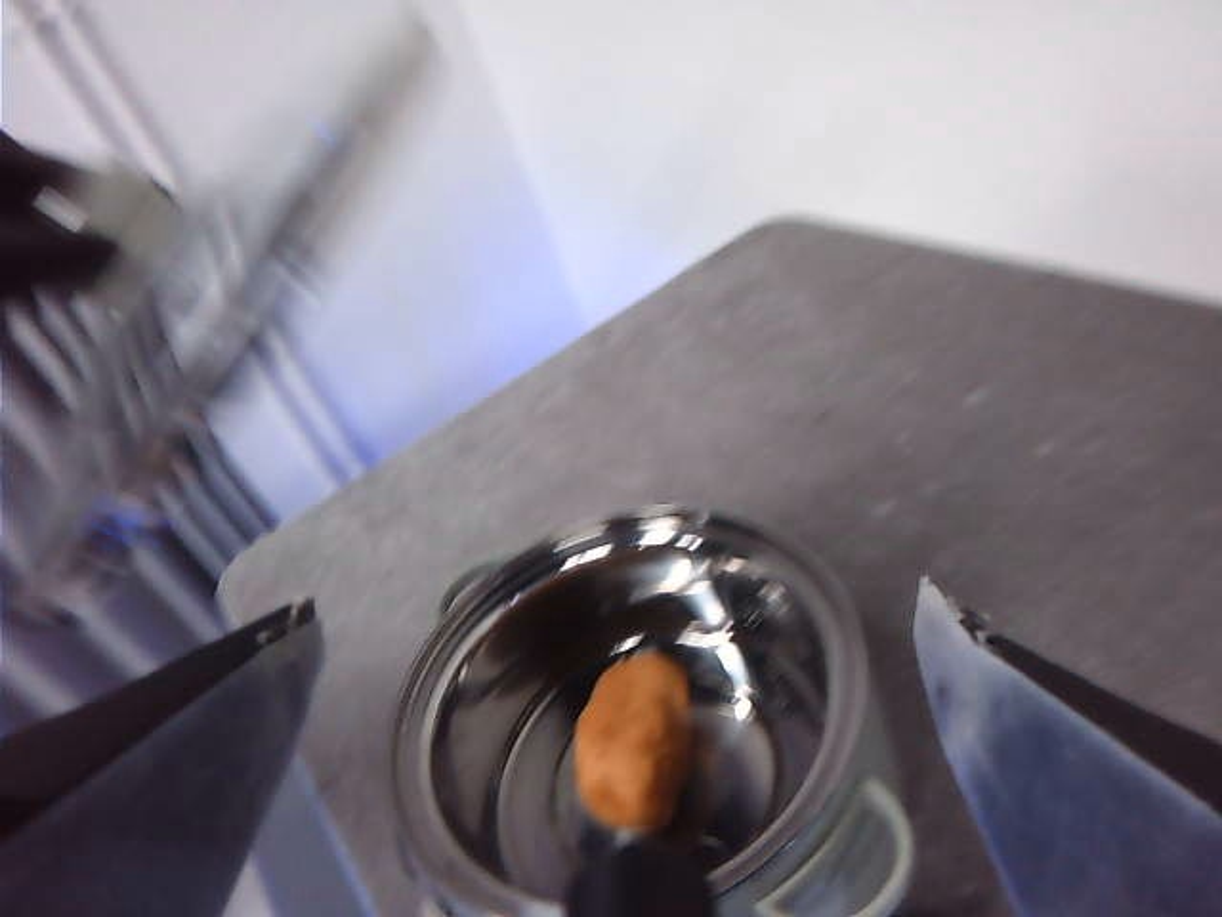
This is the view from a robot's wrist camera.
approx. length of the orange-brown potato (centimetres) = 9
estimated width of the orange-brown potato (centimetres) = 6
